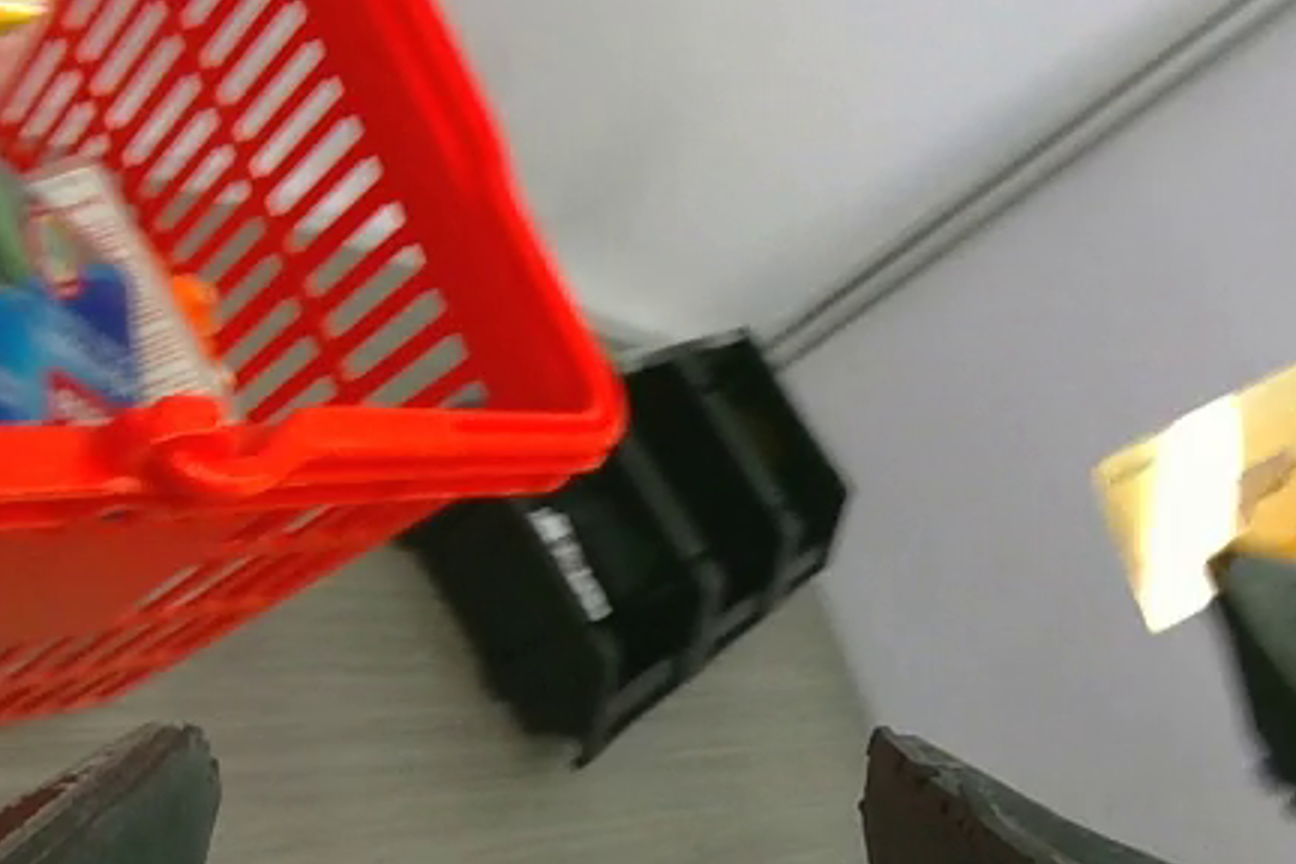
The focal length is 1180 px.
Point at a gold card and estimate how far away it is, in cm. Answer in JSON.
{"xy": [1267, 466], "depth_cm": 34.0}
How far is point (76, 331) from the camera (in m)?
0.284
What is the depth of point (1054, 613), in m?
0.824
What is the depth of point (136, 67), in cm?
39.9
